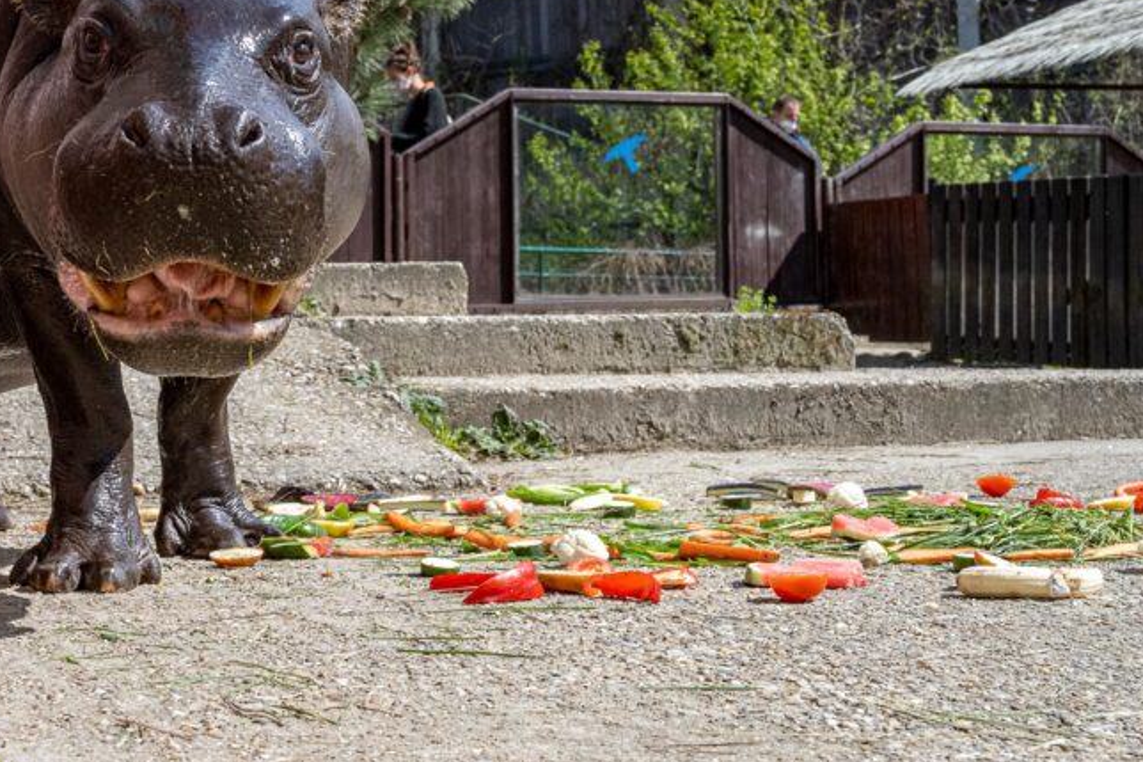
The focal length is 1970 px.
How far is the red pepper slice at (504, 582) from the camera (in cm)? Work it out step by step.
Opposite edges: (464, 602), (538, 573)
Physical span ≈ 14.4 cm
Apparent span = √((538 - 464)² + (602 - 573)²) = 79 px
Distance from the camera = focal length · physical span / apparent span = 1970 · 14.4 / 79 = 359.1 cm
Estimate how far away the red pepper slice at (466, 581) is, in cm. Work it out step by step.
Opposite edges: (430, 579), (495, 576)
Physical span ≈ 12.6 cm
Apparent span = √((495 - 430)² + (579 - 576)²) = 65 px
Distance from the camera = focal length · physical span / apparent span = 1970 · 12.6 / 65 = 381.9 cm
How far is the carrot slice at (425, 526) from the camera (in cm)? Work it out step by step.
Opposite edges: (384, 518), (457, 533)
Physical span ≈ 17.4 cm
Apparent span = √((457 - 384)² + (533 - 518)²) = 75 px
Distance from the camera = focal length · physical span / apparent span = 1970 · 17.4 / 75 = 457.0 cm
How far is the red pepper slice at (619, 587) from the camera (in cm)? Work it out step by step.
Opposite edges: (585, 585), (661, 594)
Physical span ≈ 14.2 cm
Apparent span = √((661 - 585)² + (594 - 585)²) = 77 px
Distance from the camera = focal length · physical span / apparent span = 1970 · 14.2 / 77 = 363.3 cm
